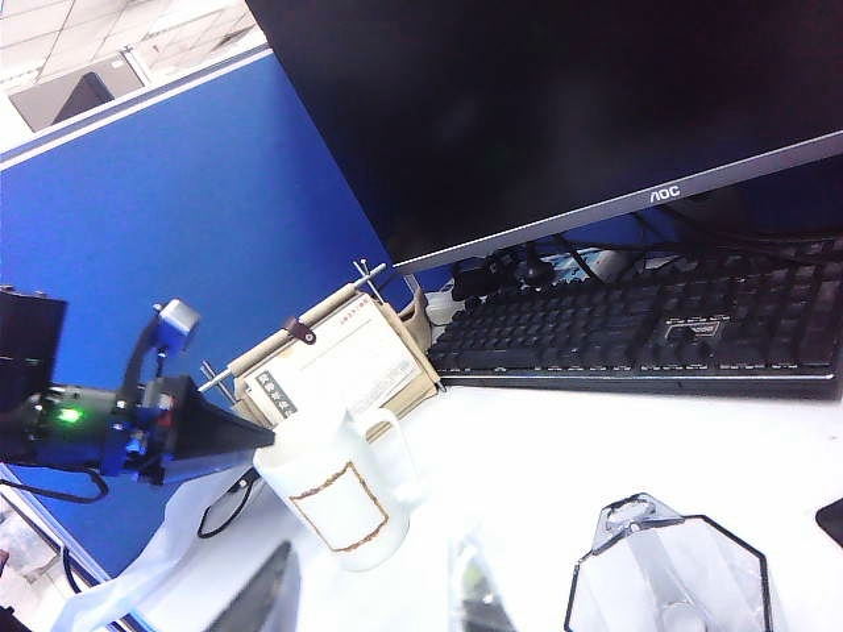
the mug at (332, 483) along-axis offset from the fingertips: 26 cm.
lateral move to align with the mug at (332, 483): 7 cm to the left.
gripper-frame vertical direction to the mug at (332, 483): Down.
